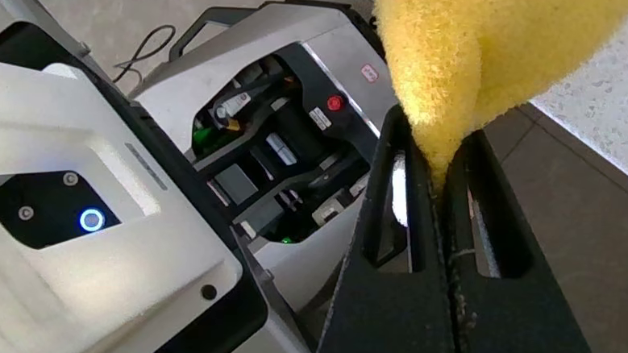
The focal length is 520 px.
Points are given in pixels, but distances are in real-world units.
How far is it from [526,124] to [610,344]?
625mm

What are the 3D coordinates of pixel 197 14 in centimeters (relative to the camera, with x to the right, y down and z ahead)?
(-35.4, -49.5, 159.3)

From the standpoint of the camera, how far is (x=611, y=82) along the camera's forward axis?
0.818 ft

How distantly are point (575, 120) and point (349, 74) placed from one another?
2.767ft

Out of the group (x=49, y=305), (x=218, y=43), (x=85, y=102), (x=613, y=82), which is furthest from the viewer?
(x=218, y=43)

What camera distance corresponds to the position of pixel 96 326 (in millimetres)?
212

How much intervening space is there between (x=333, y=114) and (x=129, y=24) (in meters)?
0.899

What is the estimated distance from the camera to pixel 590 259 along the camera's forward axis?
1259 mm

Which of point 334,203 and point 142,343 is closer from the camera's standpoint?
point 142,343

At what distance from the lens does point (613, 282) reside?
1248mm

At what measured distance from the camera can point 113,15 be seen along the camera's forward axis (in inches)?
68.00

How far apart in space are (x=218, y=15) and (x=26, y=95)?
1.040 meters

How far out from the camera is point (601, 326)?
1295 millimetres

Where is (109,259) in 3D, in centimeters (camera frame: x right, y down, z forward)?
(-9.5, 3.8, 25.6)

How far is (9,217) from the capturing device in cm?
42.2

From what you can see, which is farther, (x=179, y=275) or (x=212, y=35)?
(x=212, y=35)

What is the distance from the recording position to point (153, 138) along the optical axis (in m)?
0.458

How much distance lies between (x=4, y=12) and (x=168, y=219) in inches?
7.85

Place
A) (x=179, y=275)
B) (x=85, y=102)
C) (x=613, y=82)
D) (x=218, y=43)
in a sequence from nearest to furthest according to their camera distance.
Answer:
(x=613, y=82) → (x=179, y=275) → (x=85, y=102) → (x=218, y=43)

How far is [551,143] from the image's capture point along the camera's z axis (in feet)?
4.051

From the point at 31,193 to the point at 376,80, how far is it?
2.472 feet

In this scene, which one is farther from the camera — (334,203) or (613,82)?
(334,203)

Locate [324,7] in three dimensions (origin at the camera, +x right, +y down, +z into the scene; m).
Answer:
(0.018, -0.342, 1.034)
